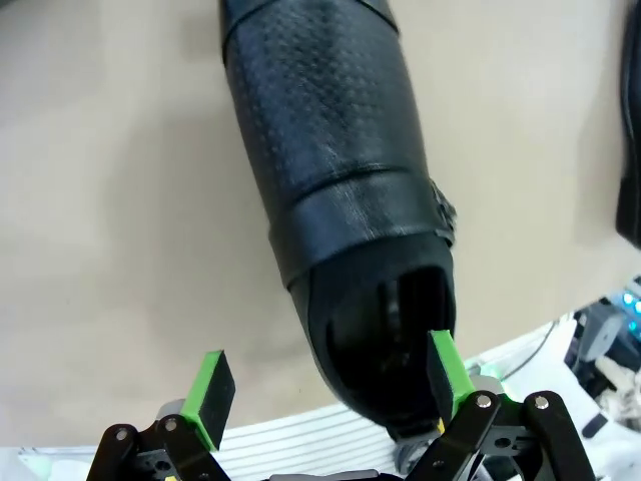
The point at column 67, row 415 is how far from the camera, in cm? The depth is 22.6 cm.
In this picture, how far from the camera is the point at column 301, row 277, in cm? Approximately 12.7 cm.
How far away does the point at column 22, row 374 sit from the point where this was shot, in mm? About 199 mm.
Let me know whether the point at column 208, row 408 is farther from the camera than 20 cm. no
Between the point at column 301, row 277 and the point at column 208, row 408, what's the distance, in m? My estimate is 0.056 m.
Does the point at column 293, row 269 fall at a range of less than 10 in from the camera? yes
